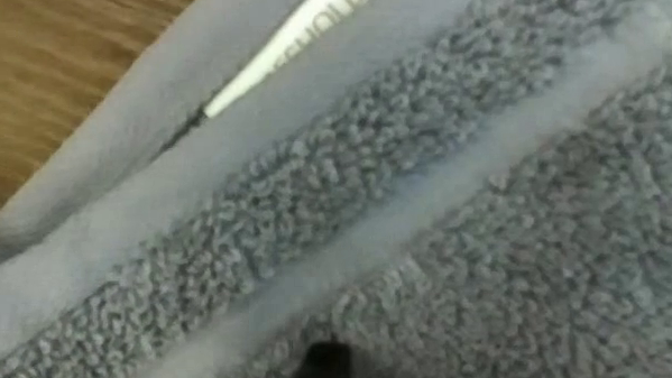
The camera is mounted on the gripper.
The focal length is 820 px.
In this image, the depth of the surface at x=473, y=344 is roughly 15.1 centimeters.
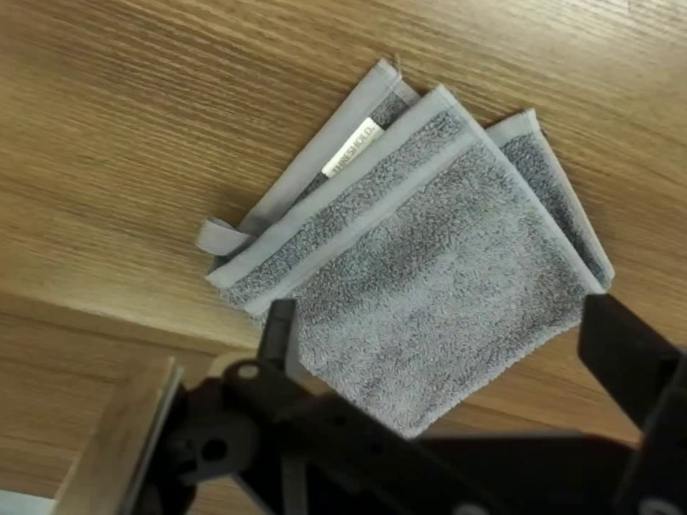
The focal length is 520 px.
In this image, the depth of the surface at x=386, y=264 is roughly 33.4 centimeters.
